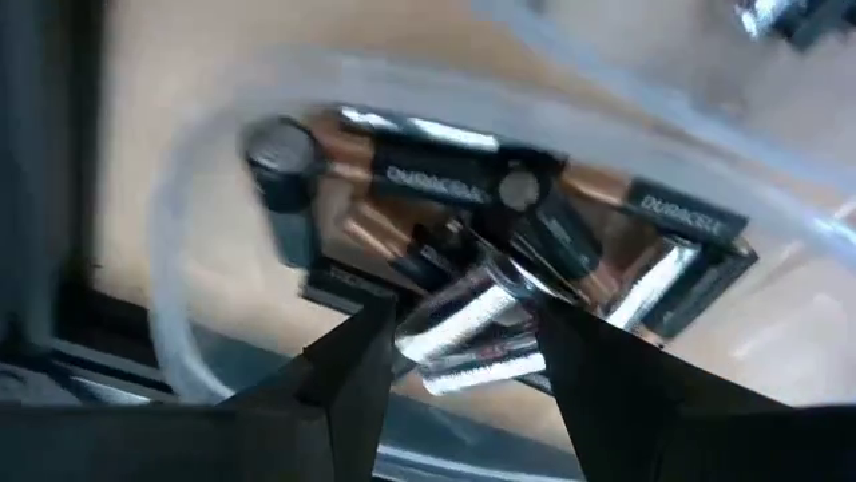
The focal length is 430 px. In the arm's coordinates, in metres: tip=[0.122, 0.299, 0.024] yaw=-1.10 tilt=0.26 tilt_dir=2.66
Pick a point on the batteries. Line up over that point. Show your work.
Batteries: pixel (467, 280)
Going straight down, the gripper lands at: (473, 309)
Error right in the picture ≈ -0.003 m
Error up in the picture ≈ 0.008 m
Picture right, in the arm's axes = (cos(yaw), sin(yaw)) = (cos(-1.10), sin(-1.10)) = (0.454, -0.891)
Picture up, in the arm's axes = (-sin(yaw), cos(yaw)) = (0.891, 0.454)
Move = error right × picture right + error up × picture up = -0.003 × (0.454, -0.891) + 0.008 × (0.891, 0.454) = (0.006, 0.006) m
Goal = tip + move = (0.122, 0.299) + (0.006, 0.006) = (0.128, 0.305) m
Length of the move = √(0.006² + 0.006²) = 0.008 m
Already lined up (within 0.02 m)? 0.008 < 0.02, so yes
